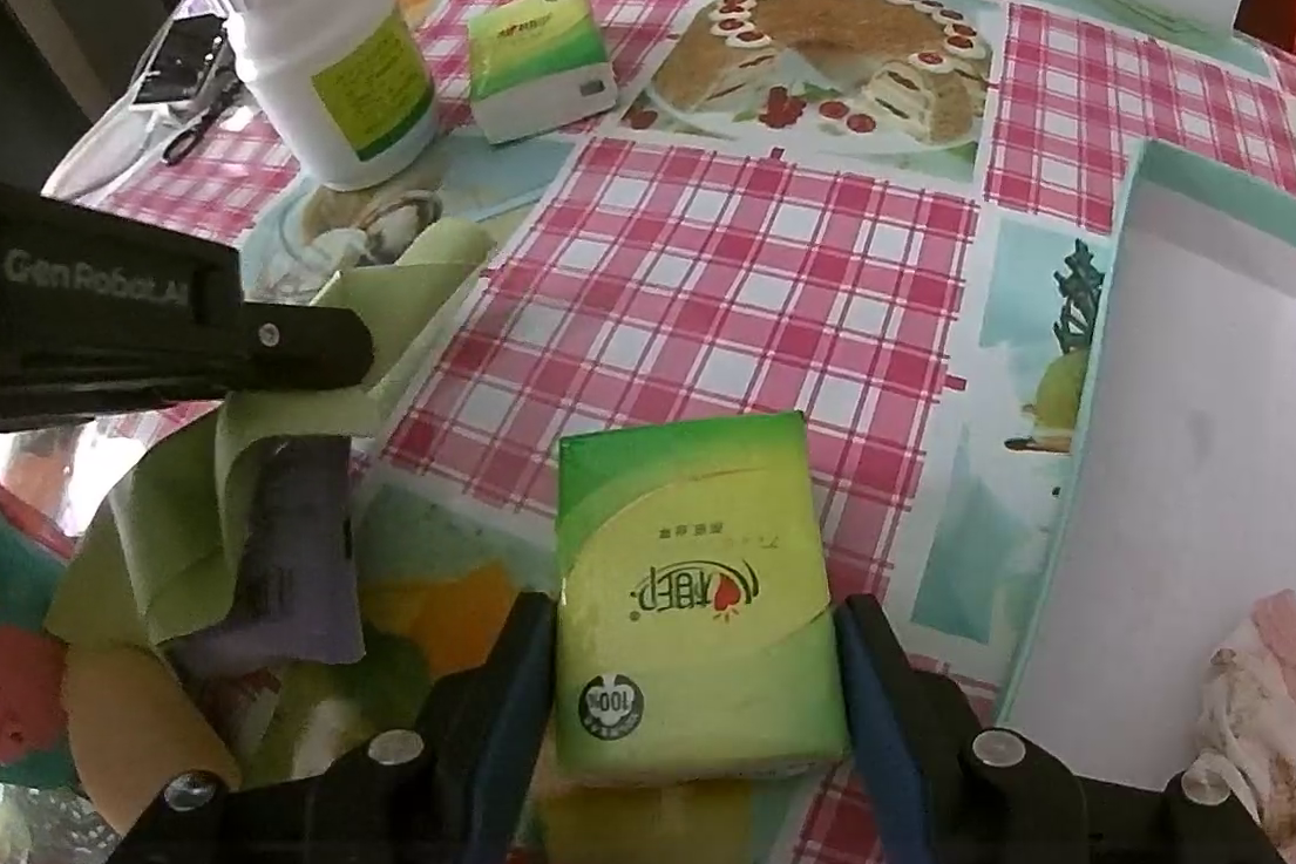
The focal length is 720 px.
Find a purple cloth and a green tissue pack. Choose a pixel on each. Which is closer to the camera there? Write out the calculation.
Purple cloth: at (307, 557), depth ≈ 13.5 cm
Green tissue pack: at (694, 604), depth ≈ 11.4 cm
Comparison: 11.4 < 13.5
Closer: green tissue pack
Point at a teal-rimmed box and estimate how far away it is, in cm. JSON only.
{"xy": [1134, 299], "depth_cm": 15.8}
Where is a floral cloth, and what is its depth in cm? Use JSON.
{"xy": [1275, 698], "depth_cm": 8.4}
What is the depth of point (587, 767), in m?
0.10
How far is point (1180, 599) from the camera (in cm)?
12.2
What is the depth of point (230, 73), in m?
0.31
